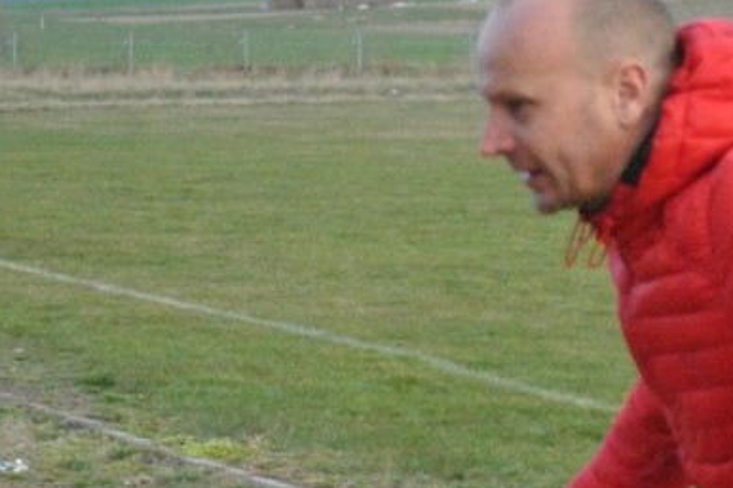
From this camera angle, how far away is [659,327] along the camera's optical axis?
3131mm

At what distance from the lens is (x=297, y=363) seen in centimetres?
1385

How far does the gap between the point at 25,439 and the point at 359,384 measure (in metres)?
2.39

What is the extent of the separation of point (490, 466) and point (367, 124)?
31.0 m

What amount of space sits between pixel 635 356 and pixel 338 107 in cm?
4491

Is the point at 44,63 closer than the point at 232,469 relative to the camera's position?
No

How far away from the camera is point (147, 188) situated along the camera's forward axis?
88.9 feet

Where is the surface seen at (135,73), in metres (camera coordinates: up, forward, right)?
(4.15, 55.11, -5.59)

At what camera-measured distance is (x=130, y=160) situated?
1255 inches

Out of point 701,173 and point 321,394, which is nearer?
point 701,173

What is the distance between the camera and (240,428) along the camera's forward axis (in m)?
11.7

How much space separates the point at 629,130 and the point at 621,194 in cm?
9

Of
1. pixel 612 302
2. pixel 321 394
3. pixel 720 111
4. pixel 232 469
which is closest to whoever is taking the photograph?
pixel 720 111

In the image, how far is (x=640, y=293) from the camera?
3.15 m

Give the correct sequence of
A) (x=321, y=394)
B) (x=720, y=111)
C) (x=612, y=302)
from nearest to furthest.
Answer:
(x=720, y=111) < (x=321, y=394) < (x=612, y=302)

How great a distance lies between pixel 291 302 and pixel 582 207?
1382 cm

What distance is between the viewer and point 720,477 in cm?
318

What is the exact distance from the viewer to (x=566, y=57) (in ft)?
9.99

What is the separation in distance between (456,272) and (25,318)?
14.6 ft

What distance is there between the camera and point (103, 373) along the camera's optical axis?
1335 cm

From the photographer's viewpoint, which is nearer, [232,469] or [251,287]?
[232,469]

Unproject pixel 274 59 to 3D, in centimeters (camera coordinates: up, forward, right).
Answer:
(563, 6923, -281)

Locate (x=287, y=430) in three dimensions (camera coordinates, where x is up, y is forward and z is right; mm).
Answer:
(-955, 11612, -403)
